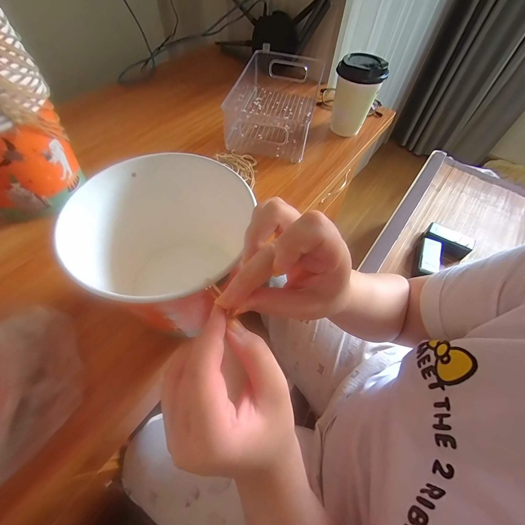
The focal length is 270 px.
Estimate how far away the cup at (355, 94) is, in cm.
49.9
